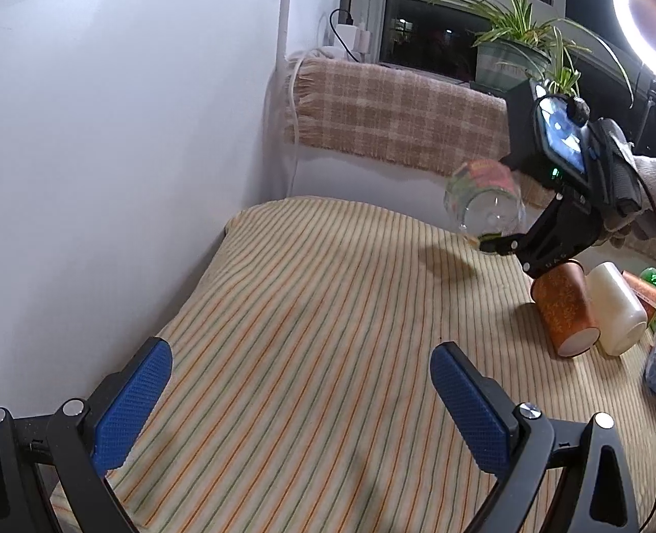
the point at 469,278 distance from the point at 410,215 (mm): 166
estimated 3D distance, the point at 56,285 to the point at 256,459 (mm): 182
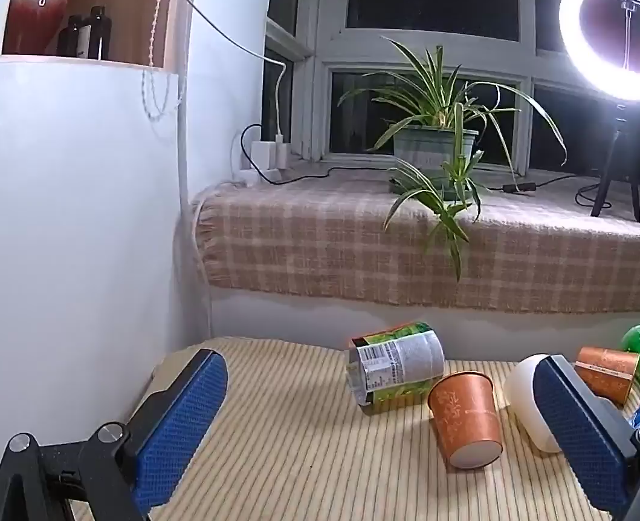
the point at 350,265 distance from the point at 129,104 (mm): 369
estimated 3D distance, the point at 528,74 to the point at 215,222 (mm): 1076
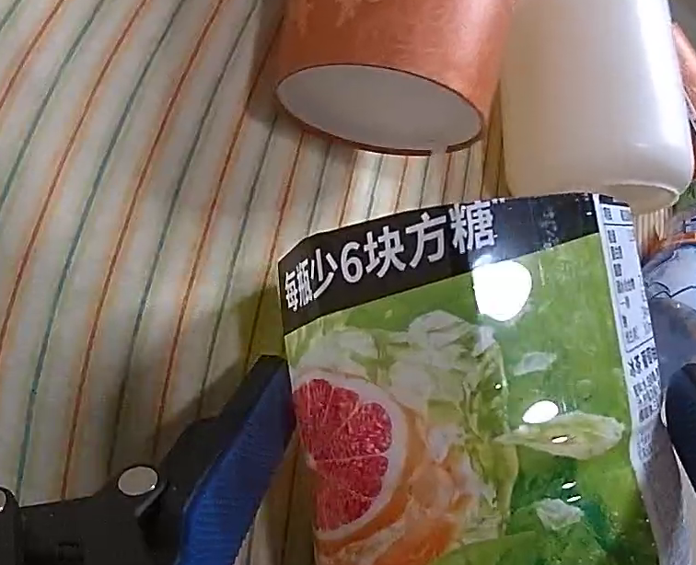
the point at 347,434 distance from the point at 450,40 (mm): 82
estimated 3D distance, the point at 493,242 to the point at 22,47 (mm): 106
